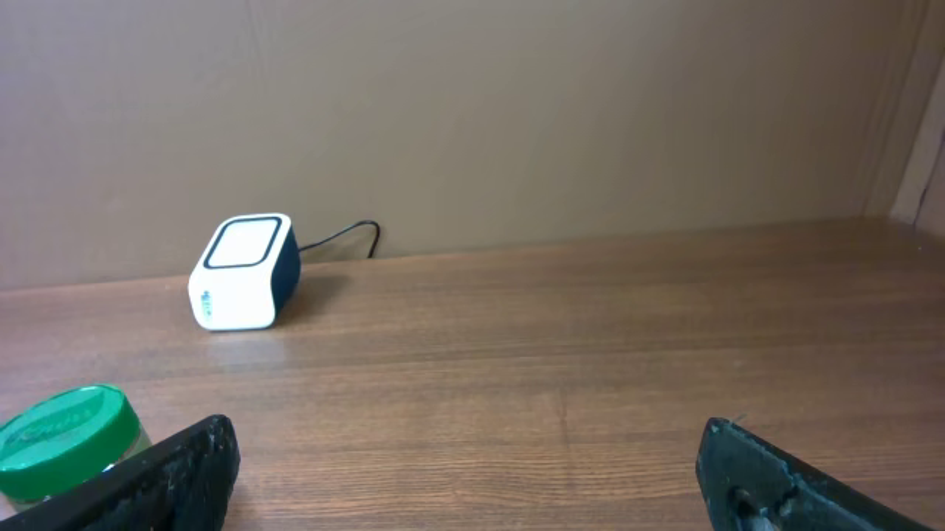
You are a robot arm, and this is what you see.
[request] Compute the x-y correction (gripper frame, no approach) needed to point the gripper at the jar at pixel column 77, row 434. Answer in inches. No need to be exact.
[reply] Left by 8 inches, then down by 5 inches.
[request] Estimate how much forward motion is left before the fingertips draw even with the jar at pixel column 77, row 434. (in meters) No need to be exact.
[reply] 0.12 meters.
